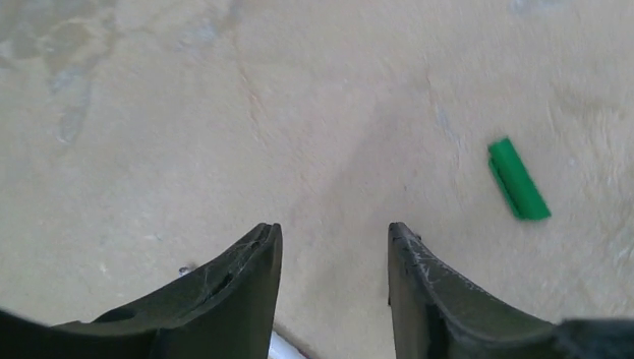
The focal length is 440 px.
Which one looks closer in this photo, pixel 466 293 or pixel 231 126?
pixel 466 293

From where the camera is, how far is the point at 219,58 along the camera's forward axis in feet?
0.74

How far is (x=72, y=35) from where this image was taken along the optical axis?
0.774 ft

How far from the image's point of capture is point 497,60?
20.6 centimetres

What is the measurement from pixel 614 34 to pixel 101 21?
261 mm

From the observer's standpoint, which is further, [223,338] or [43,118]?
[43,118]

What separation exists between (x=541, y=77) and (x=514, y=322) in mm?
173

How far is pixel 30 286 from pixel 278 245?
17.0 cm

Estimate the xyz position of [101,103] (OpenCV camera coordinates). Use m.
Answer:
(-0.110, -0.039, 0.233)

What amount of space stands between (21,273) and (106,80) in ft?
0.35

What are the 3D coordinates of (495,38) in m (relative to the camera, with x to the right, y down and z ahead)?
(0.088, -0.070, 0.206)

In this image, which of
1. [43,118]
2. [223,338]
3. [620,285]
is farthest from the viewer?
[43,118]

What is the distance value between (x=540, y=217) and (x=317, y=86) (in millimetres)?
123

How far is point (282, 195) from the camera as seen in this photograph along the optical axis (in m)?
0.22

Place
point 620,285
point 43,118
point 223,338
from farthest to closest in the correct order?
1. point 43,118
2. point 620,285
3. point 223,338

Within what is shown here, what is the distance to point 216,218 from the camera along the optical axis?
0.730 feet

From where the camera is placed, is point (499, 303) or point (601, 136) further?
point (601, 136)

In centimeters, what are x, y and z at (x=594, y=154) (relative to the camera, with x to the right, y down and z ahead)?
(13.4, -1.2, 19.8)

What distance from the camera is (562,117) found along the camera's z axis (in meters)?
0.20

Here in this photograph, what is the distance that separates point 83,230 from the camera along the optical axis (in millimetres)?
232

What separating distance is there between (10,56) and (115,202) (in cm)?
9.7

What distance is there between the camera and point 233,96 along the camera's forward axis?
0.732ft

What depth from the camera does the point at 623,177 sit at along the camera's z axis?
0.644 ft
